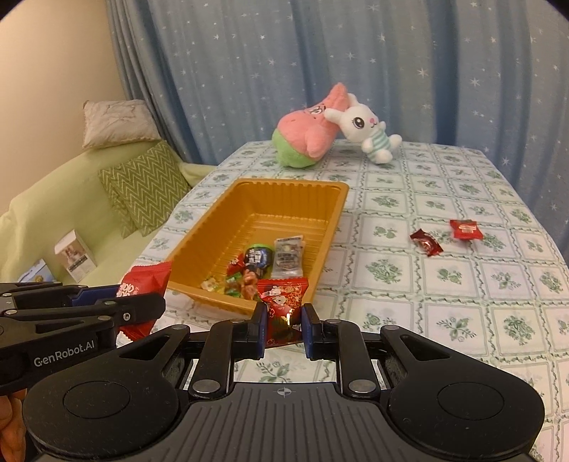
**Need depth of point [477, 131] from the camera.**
The camera is 611 millimetres from point [477, 131].

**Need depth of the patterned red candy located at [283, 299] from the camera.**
The camera is 143 millimetres from the patterned red candy located at [283, 299].

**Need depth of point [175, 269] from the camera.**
The camera is 344 millimetres from point [175, 269].

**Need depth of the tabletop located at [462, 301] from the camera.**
The camera is 282 millimetres from the tabletop located at [462, 301].

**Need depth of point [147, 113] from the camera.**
The camera is 1183 millimetres from point [147, 113].

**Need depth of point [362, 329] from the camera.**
The camera is 289 millimetres from point [362, 329].

